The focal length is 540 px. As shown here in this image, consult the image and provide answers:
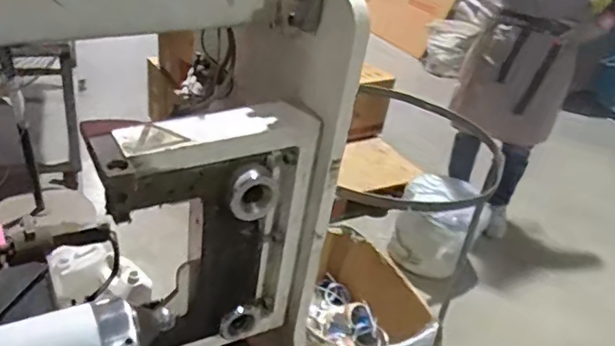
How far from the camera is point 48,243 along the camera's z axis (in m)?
1.136

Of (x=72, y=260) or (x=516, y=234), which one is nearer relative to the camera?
(x=72, y=260)

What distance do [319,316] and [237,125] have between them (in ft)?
4.046

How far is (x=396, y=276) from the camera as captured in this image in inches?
72.57

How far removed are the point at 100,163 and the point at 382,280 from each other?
139.8 cm

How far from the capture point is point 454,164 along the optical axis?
2.679 metres

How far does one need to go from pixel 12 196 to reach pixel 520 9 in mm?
2144

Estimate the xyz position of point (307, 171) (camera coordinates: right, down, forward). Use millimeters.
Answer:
(-3, -1, 835)

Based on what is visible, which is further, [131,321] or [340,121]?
[340,121]

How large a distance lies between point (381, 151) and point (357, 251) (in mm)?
990

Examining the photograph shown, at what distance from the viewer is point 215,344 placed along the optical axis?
926mm

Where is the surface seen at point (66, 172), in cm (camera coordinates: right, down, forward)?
(-115.7, -0.4, 244.5)

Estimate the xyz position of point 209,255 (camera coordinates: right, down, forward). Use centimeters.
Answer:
(-15.5, 13.1, 82.9)

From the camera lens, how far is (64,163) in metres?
2.432

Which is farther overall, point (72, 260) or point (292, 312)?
point (72, 260)

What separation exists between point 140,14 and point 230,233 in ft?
1.144

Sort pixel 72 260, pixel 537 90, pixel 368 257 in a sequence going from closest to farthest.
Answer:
pixel 72 260
pixel 368 257
pixel 537 90

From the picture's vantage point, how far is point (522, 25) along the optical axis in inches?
85.81

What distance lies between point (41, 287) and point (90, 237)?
15.7cm

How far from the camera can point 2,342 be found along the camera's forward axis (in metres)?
0.452

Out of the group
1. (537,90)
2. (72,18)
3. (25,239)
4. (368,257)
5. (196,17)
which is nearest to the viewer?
(72,18)

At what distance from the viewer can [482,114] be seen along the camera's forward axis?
236.1 cm

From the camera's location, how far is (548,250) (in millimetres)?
2330
